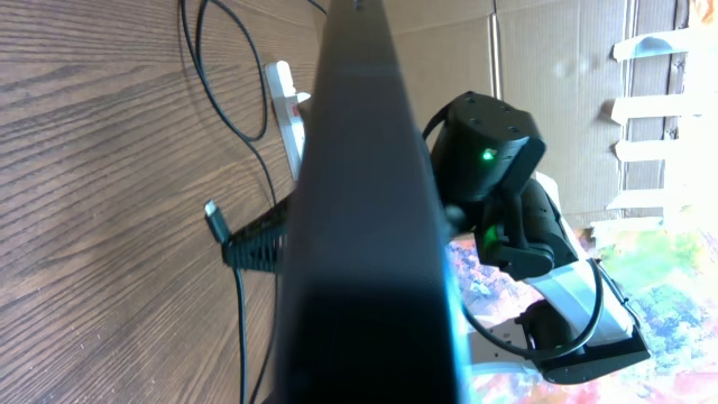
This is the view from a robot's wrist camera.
Depth of pixel column 654, row 292 from the viewer in centimeters? Answer: 107.1
What's the distance between pixel column 134, row 140 and pixel column 139, row 268 in centimeters? Answer: 11.0
What depth does the camera see pixel column 261, row 208 at in centimeters? Answer: 53.1
